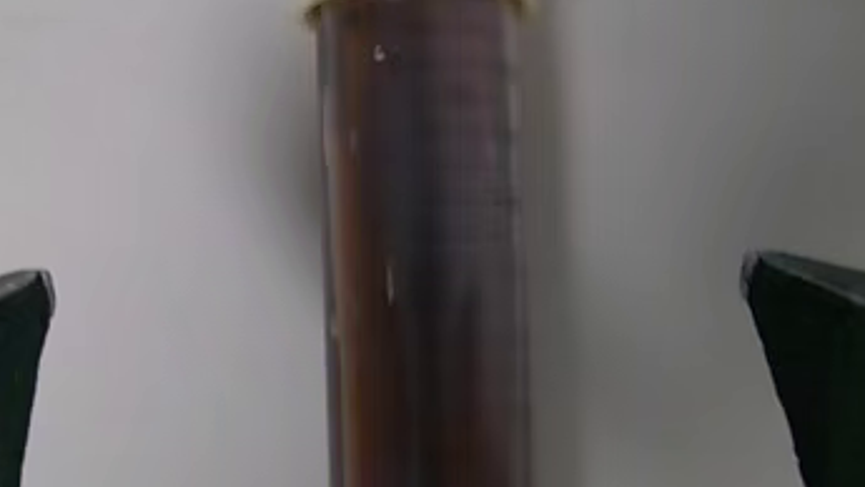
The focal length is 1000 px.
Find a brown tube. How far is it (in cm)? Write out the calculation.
Position in the image: (422, 332)
Edge pixels: (327, 350), (527, 350)
Span in pixels = 527 - 327 = 200 px
Physical span ≈ 2.6 cm
Depth = focal length * physical span / span in pixels = 1000 * 2.6 / 200 = 13.0 cm
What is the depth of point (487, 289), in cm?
12.6
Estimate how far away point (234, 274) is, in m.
0.15
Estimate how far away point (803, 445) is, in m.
0.09
